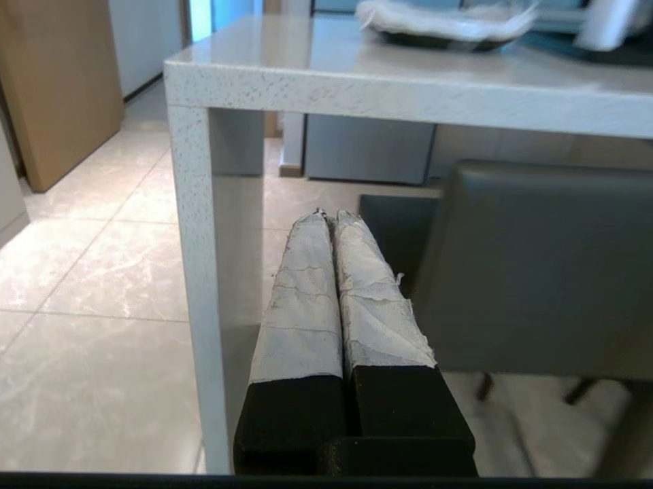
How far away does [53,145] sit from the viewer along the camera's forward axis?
2.015 meters

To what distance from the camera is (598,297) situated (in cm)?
49.7

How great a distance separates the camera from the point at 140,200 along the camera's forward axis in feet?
6.473

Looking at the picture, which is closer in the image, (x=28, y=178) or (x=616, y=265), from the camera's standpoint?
(x=616, y=265)

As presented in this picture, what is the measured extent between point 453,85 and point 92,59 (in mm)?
2548

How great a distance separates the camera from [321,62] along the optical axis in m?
0.445

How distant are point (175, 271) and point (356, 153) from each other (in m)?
1.141

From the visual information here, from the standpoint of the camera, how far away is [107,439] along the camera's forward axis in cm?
97.2

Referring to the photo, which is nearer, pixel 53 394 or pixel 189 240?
pixel 189 240

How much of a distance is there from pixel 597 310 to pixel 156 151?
244.0cm

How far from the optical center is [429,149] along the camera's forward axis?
2269mm

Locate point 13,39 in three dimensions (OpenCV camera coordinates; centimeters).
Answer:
(-127.4, -83.9, 168.9)

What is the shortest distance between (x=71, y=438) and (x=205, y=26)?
4093 millimetres

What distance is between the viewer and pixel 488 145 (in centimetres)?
237.5

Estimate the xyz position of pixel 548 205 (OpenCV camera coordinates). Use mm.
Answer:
(205, -36, 430)

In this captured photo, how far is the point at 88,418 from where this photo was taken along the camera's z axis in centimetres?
101.2

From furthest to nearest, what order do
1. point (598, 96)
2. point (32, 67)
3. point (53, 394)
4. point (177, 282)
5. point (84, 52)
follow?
1. point (84, 52)
2. point (32, 67)
3. point (177, 282)
4. point (53, 394)
5. point (598, 96)

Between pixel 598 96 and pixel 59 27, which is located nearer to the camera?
pixel 598 96

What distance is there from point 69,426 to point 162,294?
20.50 inches

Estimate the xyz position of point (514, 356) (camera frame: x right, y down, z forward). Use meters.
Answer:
(0.219, 0.132, 0.537)

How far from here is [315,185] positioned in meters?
2.283

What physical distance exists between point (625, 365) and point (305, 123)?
1.844 m

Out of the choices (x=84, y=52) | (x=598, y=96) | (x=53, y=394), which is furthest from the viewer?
(x=84, y=52)
